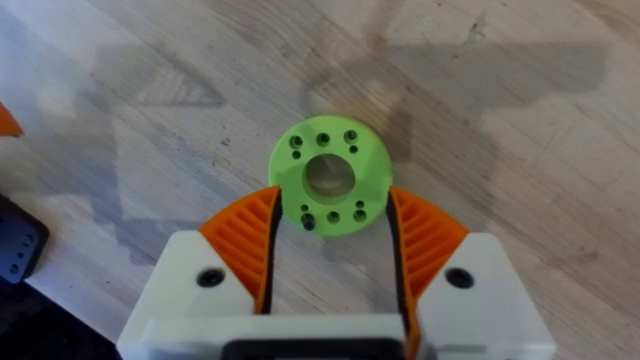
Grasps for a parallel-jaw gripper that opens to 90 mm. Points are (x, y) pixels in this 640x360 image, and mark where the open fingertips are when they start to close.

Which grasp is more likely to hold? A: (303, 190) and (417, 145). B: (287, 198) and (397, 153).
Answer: B

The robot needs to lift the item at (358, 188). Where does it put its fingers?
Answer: [[284, 192], [397, 153]]

